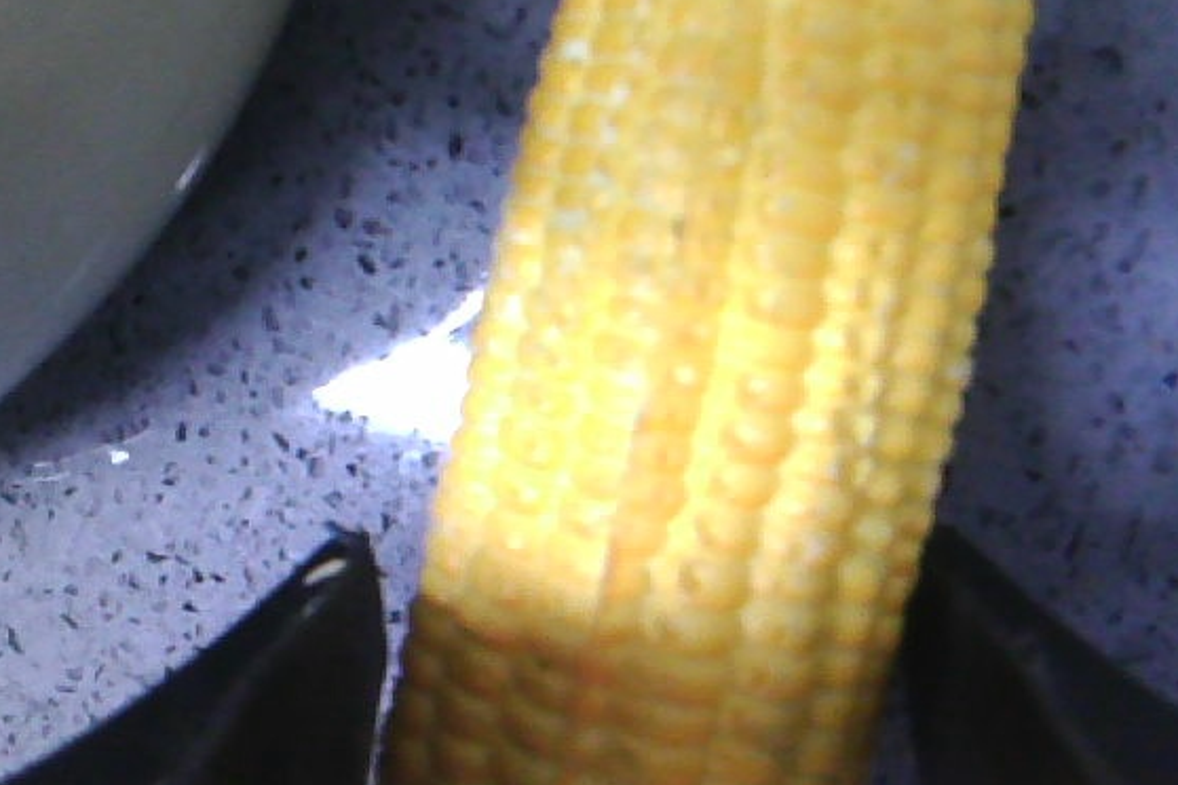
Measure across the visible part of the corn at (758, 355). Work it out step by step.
Physical size ≈ 4.5 cm
Opposite edges: (488, 292), (959, 402)
Apparent size = √((959 - 488)² + (402 - 292)²) = 484 px
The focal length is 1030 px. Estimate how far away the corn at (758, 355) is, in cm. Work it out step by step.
Depth = focal length · physical size / apparent size = 1030 · 4.5 / 484 = 9.6 cm
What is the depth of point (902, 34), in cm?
8.9
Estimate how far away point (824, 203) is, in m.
0.09
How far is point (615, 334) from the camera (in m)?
0.09
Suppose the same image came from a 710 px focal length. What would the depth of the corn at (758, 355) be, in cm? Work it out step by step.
Depth = focal length · physical size / apparent size = 710 · 4.5 / 484 = 6.6 cm
